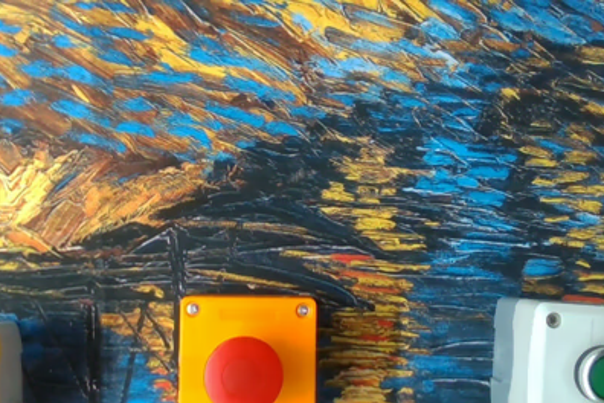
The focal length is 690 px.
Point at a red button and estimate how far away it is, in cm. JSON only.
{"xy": [244, 373], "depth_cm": 34.0}
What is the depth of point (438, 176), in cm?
43.7
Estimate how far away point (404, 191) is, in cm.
43.6
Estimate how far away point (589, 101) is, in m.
0.44
